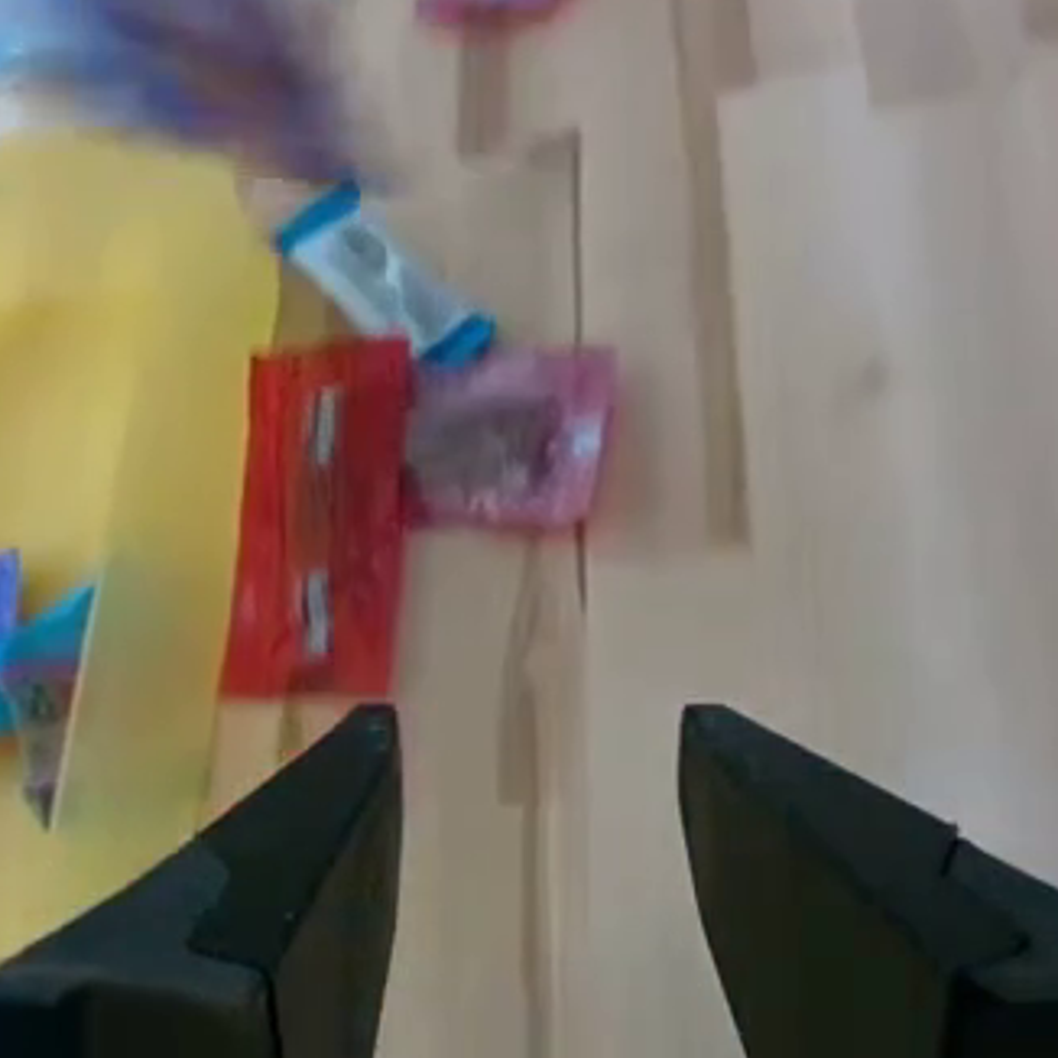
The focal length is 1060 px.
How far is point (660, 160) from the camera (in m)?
0.324
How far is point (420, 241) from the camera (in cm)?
34.5
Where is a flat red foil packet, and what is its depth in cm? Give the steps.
Pixel: (316, 514)
Edges: (306, 696), (339, 337)
Apparent size = sqrt((339 - 306)^2 + (696 - 337)^2) = 361 px
True size ≈ 10.8 cm
Depth = focal length * true size / apparent size = 1060 * 10.8 / 361 = 31.7 cm
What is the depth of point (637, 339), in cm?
30.2
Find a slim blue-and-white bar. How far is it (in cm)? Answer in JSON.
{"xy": [368, 277], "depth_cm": 33.2}
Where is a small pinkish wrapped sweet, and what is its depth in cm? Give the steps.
Pixel: (507, 436)
Edges: (412, 428), (606, 442)
Apparent size = sqrt((606 - 412)^2 + (442 - 428)^2) = 195 px
True size ≈ 5.7 cm
Depth = focal length * true size / apparent size = 1060 * 5.7 / 195 = 31.0 cm
